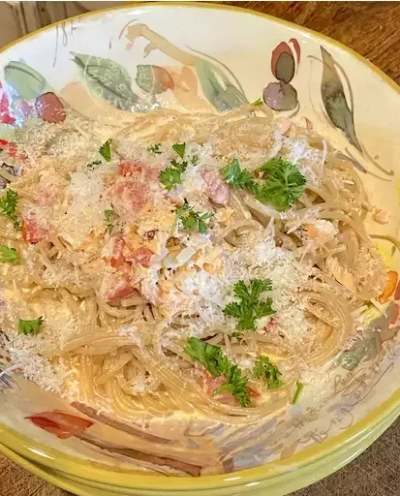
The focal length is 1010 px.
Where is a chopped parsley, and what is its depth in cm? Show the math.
Pixel: (270, 183)
Endpoints: (220, 171), (303, 188)
Size in the image = √((303 − 220)² + (188 − 171)²) = 85 px
Real size ≈ 4.4 cm
Distance from the camera = focal length × real size / size in the image = 1010 × 4.4 / 85 = 52.3 cm
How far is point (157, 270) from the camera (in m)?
0.495
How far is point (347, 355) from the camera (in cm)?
50.1
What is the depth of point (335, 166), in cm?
56.0
